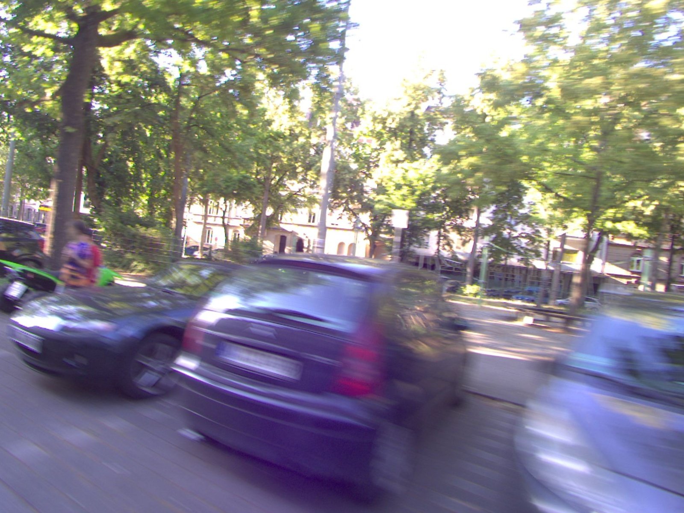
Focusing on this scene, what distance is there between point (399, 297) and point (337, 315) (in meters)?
0.44

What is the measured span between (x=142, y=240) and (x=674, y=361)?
15.2 m

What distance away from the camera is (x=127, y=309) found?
3.95 m

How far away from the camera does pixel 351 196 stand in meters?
36.2

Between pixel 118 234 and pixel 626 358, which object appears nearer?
pixel 626 358

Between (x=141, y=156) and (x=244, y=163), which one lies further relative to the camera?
(x=141, y=156)

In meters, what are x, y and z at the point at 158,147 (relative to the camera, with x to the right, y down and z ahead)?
(-9.32, -5.31, 21.46)

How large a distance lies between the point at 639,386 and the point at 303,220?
4887 centimetres

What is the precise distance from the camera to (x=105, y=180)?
24.5m

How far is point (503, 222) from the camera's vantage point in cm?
3744

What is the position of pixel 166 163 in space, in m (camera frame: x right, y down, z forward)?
(-10.69, -5.42, 25.72)

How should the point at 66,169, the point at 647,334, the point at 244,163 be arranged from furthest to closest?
the point at 244,163 > the point at 66,169 > the point at 647,334

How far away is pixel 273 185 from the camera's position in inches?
1700

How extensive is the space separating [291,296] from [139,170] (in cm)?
1990

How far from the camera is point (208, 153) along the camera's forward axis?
1618 cm

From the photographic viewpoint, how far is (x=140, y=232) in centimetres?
1527

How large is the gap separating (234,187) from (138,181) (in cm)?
501

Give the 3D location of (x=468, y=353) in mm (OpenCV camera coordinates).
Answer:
(1390, 1027, 4626)

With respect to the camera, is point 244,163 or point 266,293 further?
point 244,163

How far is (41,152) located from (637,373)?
1006 inches

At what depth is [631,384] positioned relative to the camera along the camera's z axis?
327 cm

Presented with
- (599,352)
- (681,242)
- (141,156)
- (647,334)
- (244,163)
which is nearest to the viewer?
(599,352)

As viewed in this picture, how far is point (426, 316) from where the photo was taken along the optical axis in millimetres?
3327
